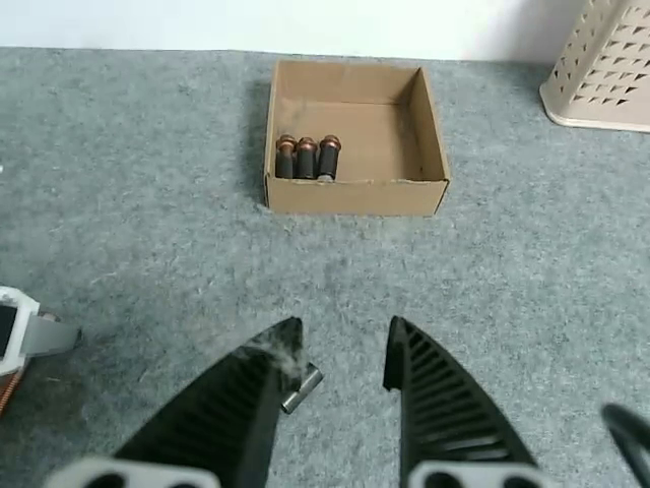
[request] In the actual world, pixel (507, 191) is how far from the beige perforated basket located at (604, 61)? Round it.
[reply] 0.18 m
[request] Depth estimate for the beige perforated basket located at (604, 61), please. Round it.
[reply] 0.47 m
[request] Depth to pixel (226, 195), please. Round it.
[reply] 0.40 m
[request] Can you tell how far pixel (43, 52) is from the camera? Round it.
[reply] 0.49 m
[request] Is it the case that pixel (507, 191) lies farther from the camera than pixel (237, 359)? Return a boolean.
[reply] True
